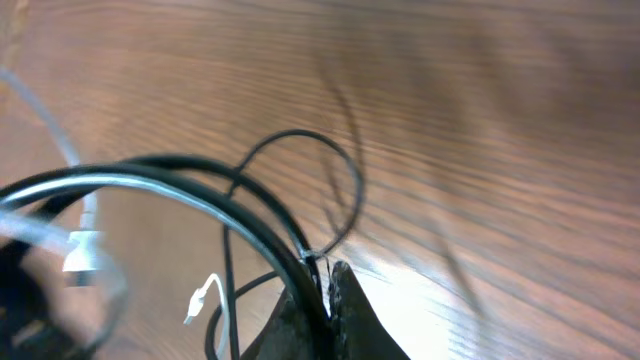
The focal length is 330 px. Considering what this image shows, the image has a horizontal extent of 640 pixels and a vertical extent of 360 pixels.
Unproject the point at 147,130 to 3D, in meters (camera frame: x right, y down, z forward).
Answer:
(-0.202, -0.057, 0.385)

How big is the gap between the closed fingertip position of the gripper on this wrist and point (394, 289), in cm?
15.3

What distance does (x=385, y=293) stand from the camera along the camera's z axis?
0.765 feet

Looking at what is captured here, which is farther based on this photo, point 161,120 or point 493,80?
point 161,120

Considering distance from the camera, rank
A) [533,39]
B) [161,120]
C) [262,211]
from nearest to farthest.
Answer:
[533,39] < [262,211] < [161,120]

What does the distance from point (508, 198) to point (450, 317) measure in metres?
0.086

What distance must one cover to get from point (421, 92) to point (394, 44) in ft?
0.148

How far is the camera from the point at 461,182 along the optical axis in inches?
8.49

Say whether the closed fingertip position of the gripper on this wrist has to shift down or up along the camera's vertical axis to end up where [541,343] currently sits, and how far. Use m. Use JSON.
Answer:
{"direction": "down", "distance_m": 0.061}

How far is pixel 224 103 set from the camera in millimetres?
327

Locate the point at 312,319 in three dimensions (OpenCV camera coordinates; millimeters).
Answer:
(-1, 31, 72)

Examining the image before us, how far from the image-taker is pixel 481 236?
207mm

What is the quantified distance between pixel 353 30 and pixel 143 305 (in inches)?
14.18

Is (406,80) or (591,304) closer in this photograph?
(591,304)

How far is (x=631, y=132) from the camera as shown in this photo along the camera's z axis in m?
0.176

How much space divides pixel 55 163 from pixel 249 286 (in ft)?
1.345

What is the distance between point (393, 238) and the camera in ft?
0.768

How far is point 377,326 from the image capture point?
6.1 cm

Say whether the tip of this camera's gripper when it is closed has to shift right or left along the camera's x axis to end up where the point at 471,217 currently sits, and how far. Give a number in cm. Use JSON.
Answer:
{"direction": "right", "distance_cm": 10.1}

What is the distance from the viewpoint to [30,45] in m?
0.572

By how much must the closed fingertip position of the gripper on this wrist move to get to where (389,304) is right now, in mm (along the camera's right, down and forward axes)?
(52, 55, 137)

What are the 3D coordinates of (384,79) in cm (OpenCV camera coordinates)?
(5.2, -7.6, 24.8)

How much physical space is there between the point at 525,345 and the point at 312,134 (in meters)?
0.204

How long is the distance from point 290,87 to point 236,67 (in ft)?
0.239

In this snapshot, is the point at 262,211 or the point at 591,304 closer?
the point at 591,304

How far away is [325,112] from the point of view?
270mm

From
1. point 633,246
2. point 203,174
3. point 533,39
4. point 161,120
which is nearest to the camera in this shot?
point 633,246
